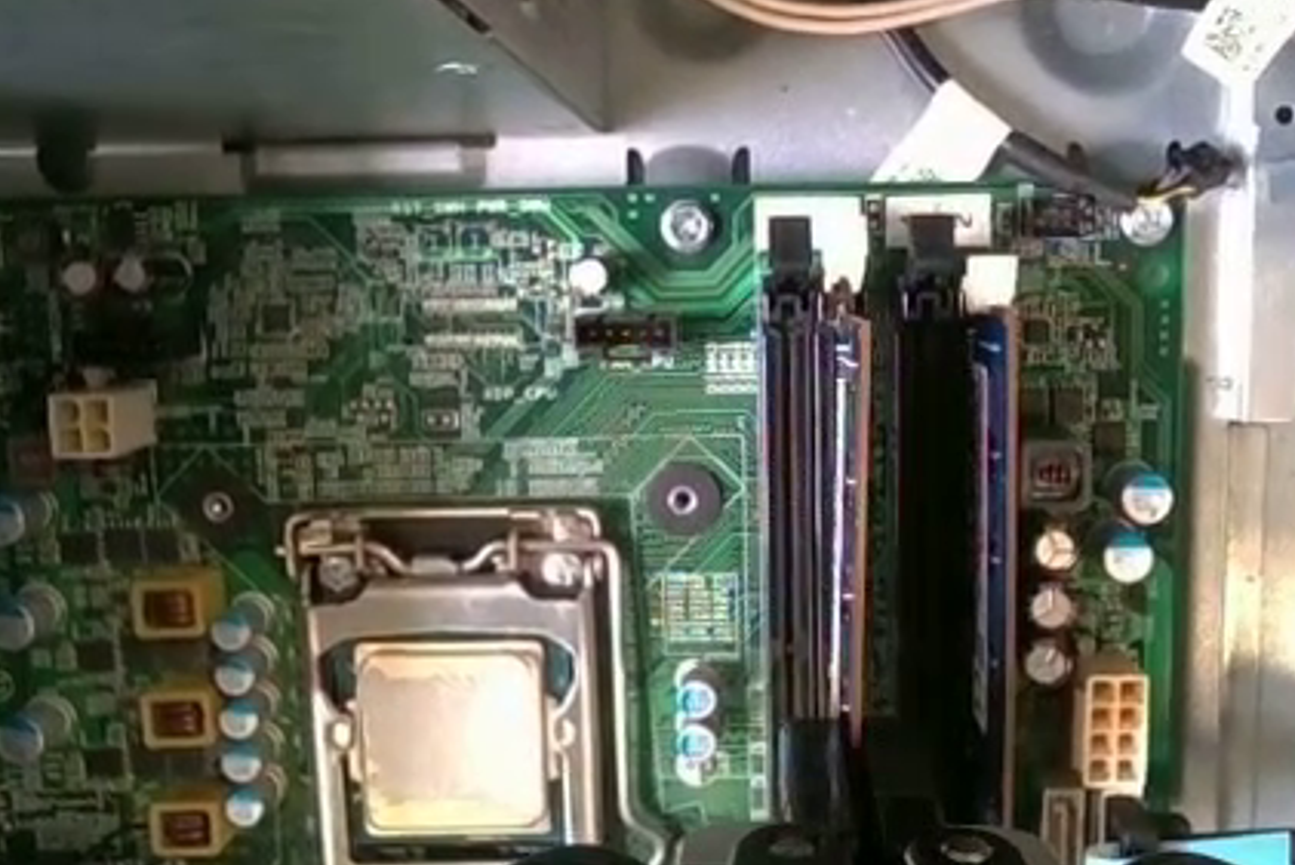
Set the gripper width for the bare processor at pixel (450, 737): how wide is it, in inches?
roughly 1.2 inches
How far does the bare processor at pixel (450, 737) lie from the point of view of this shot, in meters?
Depth: 0.195 meters.
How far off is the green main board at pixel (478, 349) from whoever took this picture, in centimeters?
Estimated at 19.3 centimeters.
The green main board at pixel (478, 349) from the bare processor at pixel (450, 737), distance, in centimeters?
Estimated: 6.3 centimeters.
